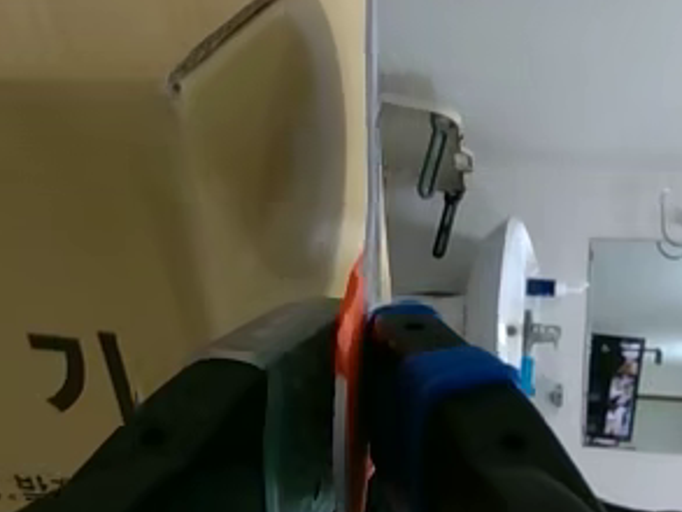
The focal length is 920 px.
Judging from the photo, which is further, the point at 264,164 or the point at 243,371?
the point at 264,164

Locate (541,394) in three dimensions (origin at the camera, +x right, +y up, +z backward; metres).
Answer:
(0.603, -0.417, -2.678)

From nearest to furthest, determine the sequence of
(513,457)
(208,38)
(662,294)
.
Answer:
(513,457) < (208,38) < (662,294)

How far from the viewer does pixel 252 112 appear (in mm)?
149

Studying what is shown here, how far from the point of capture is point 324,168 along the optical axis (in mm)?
187

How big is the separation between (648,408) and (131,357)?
2.940m

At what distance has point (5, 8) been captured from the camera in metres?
0.159

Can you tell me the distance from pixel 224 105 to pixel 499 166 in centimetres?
275.0

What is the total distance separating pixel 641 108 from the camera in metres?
2.285

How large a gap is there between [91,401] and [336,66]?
82 millimetres

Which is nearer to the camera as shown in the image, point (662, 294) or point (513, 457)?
point (513, 457)

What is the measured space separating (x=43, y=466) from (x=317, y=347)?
77mm

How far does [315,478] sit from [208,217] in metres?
0.043

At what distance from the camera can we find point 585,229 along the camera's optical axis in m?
2.723

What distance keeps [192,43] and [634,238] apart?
8.837 feet

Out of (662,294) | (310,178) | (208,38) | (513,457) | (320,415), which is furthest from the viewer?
(662,294)

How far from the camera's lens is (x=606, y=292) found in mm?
2813

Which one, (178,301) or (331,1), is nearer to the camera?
(178,301)

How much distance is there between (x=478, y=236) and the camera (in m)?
2.811

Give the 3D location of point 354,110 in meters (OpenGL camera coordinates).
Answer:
(0.004, 0.032, -0.204)

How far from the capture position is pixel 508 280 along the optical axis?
7.965 ft

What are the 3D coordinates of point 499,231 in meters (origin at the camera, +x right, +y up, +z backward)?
(0.428, 0.064, -2.427)

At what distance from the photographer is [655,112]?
230.1 centimetres
